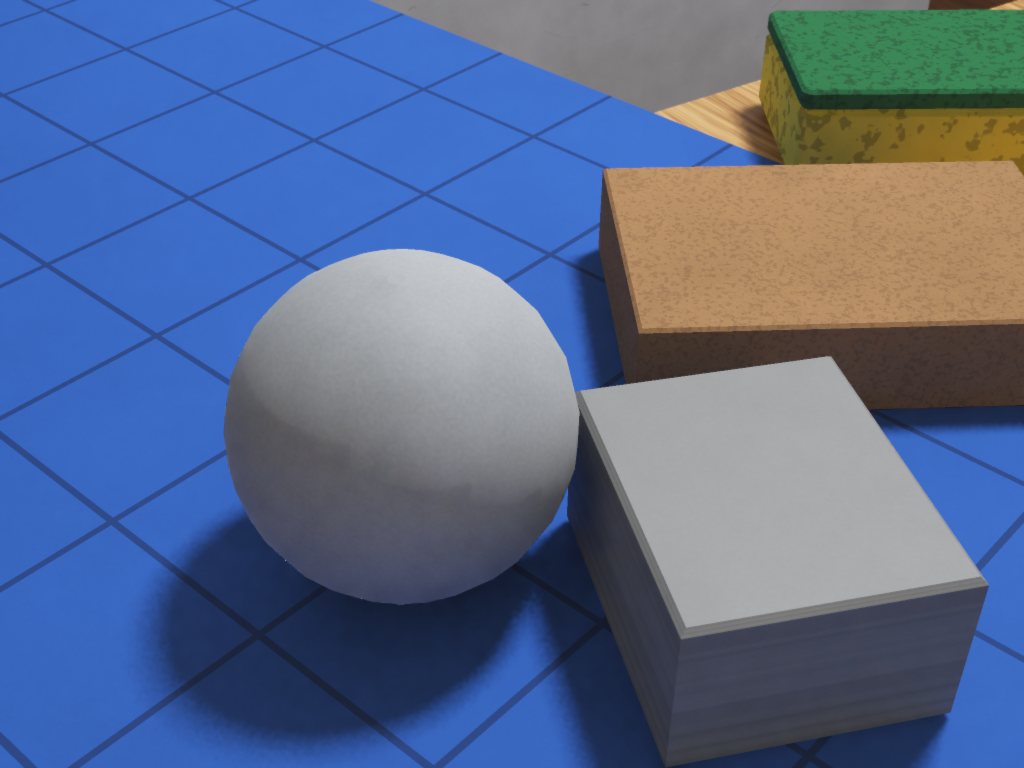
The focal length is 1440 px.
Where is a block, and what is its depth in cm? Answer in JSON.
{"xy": [766, 559], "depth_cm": 24.3}
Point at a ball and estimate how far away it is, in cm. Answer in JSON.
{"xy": [401, 426], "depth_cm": 23.9}
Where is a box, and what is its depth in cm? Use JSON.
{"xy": [823, 275], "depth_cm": 33.1}
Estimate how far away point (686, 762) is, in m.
0.251
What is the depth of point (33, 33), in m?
0.489
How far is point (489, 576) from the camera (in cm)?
26.3
